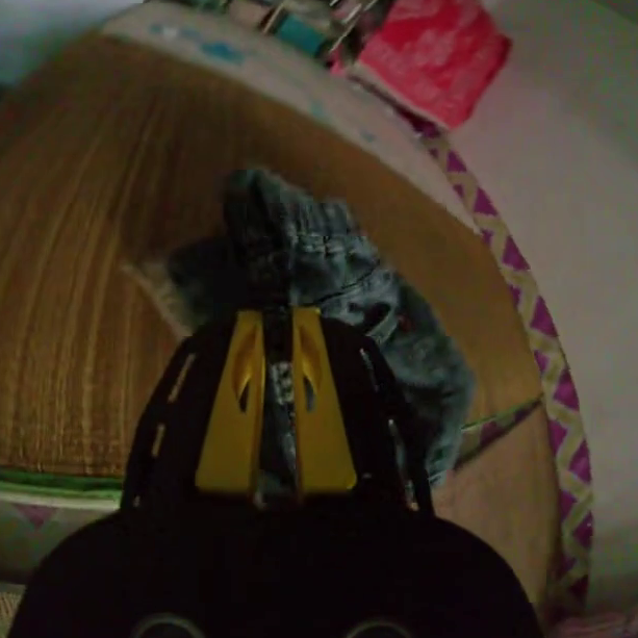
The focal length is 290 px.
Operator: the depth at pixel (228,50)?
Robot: Around 1.01 metres.
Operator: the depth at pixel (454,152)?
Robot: Around 2.24 metres.
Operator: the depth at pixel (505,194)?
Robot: Around 1.94 metres.
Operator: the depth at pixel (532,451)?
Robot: Around 1.17 metres.
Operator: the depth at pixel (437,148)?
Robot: Around 2.36 metres.
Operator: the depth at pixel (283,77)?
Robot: Around 1.19 metres.
